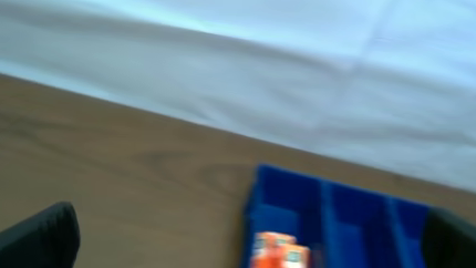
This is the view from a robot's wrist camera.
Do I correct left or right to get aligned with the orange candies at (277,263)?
Right.
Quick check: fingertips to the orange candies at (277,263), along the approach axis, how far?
23.6 centimeters.
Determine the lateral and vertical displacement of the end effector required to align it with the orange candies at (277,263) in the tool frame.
Right: 2.8 centimeters; down: 31.0 centimeters.
